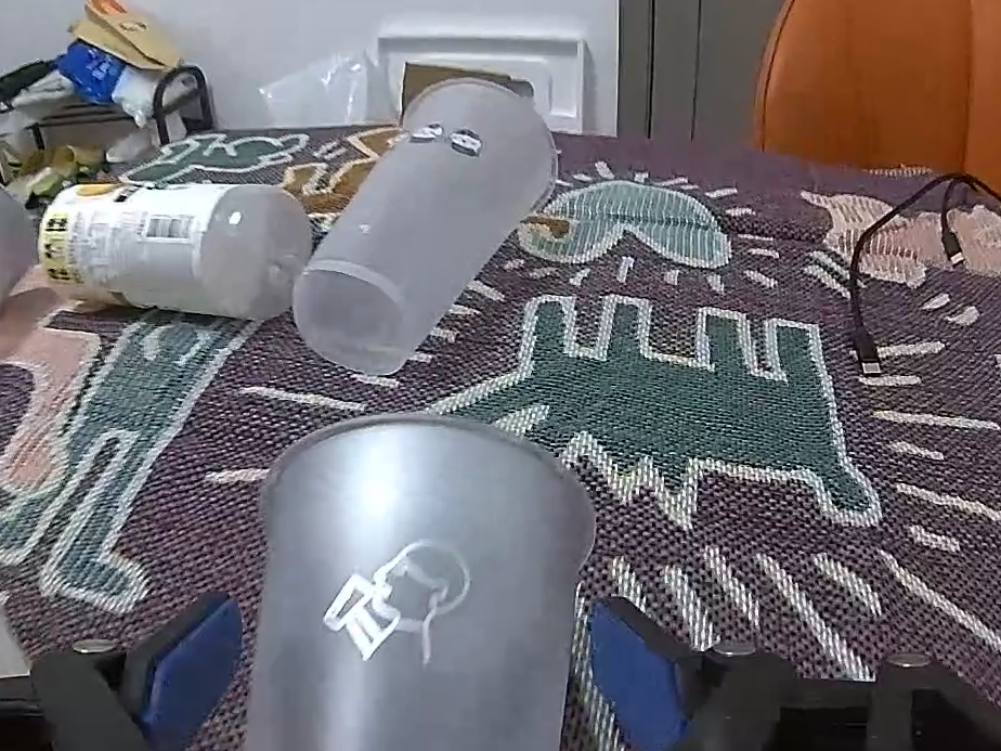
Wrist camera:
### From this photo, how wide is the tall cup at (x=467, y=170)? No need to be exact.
Something like 0.06 metres.

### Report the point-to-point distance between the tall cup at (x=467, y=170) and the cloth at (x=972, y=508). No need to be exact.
Around 0.25 metres.

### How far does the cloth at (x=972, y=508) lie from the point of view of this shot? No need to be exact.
Looks like 0.24 metres.

